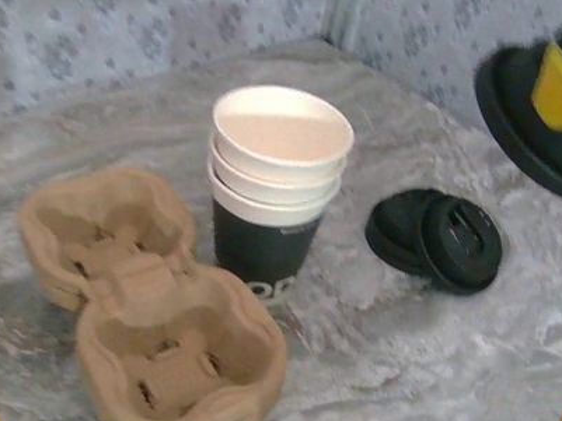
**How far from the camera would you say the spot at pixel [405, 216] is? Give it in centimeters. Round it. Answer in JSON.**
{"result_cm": 47}

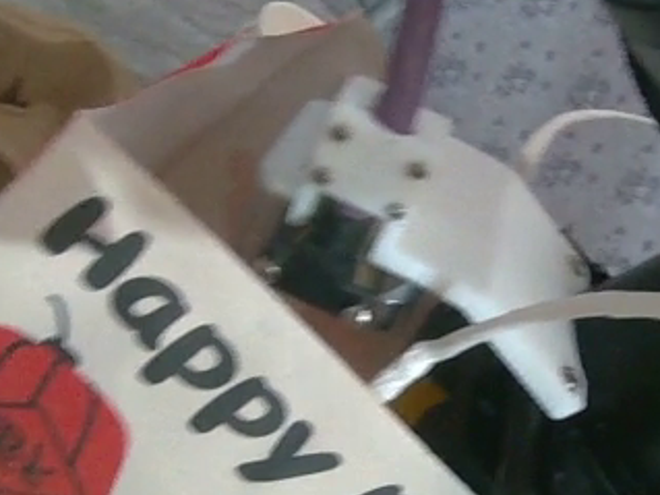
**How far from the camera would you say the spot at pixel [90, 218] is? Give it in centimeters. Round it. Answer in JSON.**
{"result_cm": 15}

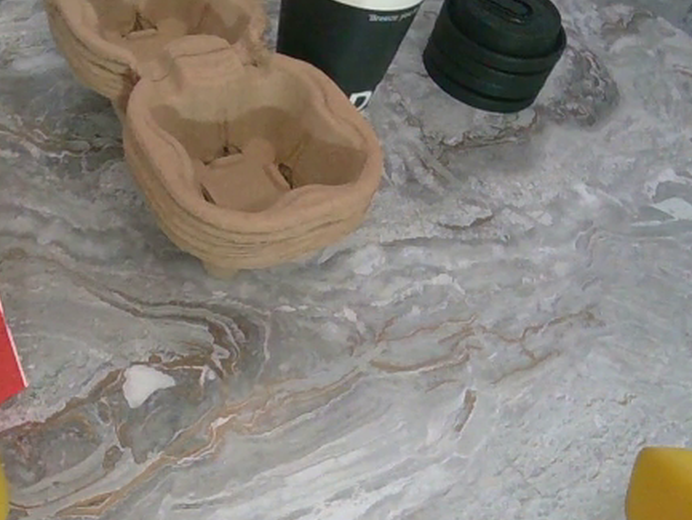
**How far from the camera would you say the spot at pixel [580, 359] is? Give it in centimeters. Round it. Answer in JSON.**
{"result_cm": 34}

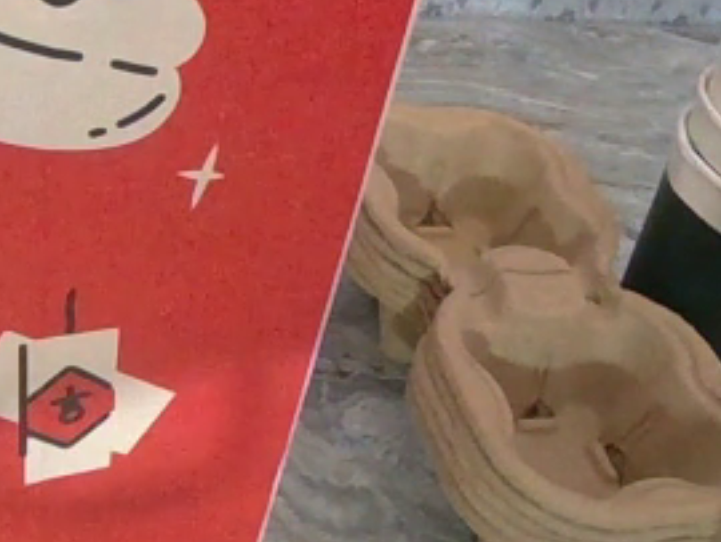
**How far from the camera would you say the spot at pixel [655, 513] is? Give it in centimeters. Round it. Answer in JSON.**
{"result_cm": 29}

